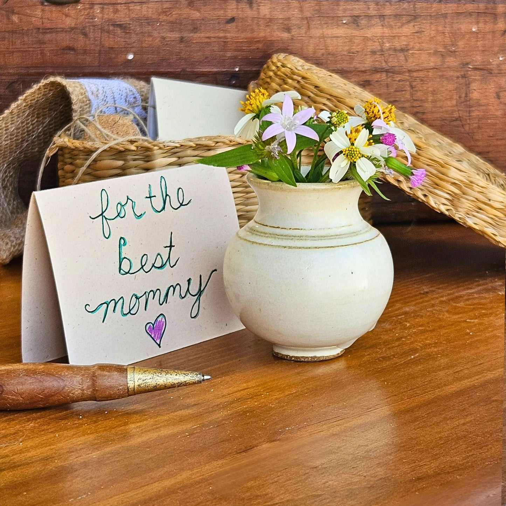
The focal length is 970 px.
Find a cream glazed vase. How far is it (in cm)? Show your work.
Location: (308, 269)
Endpoints: (297, 185), (319, 360)
Span in the image = sqrt((319 - 297)^2 + (360 - 185)^2) = 176 px
Actual span: about 6.8 cm
Distance from the camera = focal length * actual span / span in the image = 970 * 6.8 / 176 = 37.5 cm
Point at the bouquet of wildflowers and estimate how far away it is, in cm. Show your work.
Location: (320, 136)
Endpoints: (201, 159), (413, 150)
Span in the image = sqrt((413 - 201)^2 + (159 - 150)^2) = 212 px
Actual span: about 8.1 cm
Distance from the camera = focal length * actual span / span in the image = 970 * 8.1 / 212 = 37.1 cm
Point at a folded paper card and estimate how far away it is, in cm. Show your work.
Location: (128, 267)
Endpoints: (21, 323), (234, 209)
Span in the image = sqrt((234 - 21)^2 + (323 - 209)^2) = 242 px
Actual span: about 9.7 cm
Distance from the camera = focal length * actual span / span in the image = 970 * 9.7 / 242 = 38.9 cm
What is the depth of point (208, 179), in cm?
41.8
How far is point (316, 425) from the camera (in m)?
0.338
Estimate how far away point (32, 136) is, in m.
0.520
